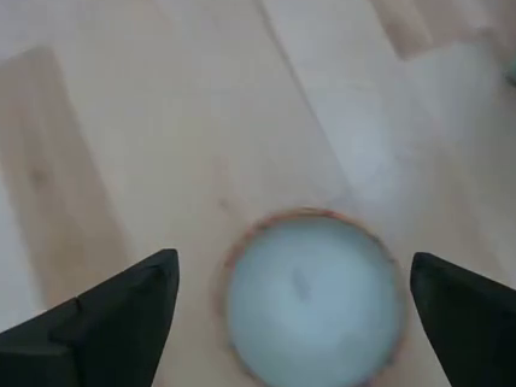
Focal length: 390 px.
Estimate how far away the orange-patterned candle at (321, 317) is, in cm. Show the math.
Real size: about 5.8 cm
Edges: (261, 222), (362, 383)
Apparent size = sqrt((362 - 261)^2 + (383 - 222)^2) = 190 px
Depth = focal length * real size / apparent size = 390 * 5.8 / 190 = 11.9 cm
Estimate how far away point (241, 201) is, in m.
0.164
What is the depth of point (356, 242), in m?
0.127
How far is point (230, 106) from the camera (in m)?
0.171
